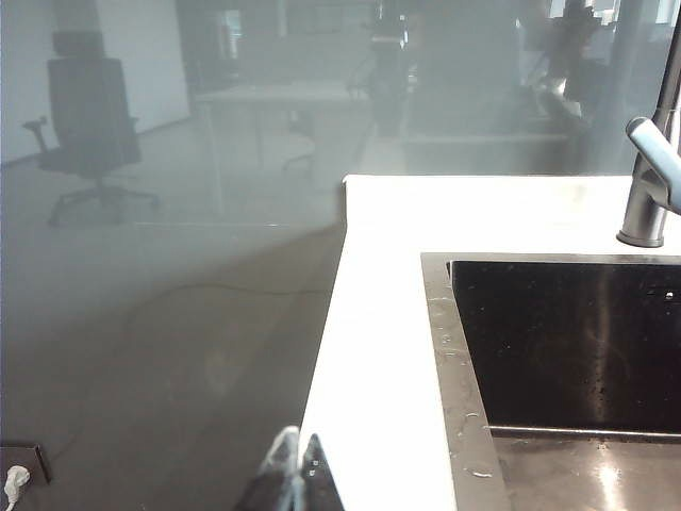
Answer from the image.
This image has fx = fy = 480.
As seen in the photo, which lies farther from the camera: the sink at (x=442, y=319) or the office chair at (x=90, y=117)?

office chair

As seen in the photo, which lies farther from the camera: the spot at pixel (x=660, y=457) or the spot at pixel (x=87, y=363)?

spot at pixel (x=87, y=363)

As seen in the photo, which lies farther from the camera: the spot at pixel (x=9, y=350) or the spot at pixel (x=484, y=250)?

spot at pixel (x=9, y=350)

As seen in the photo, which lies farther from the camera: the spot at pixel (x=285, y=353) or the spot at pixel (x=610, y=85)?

spot at pixel (x=285, y=353)

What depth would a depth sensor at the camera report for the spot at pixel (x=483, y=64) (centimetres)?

56.7

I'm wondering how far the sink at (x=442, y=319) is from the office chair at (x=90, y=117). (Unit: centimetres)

52.5

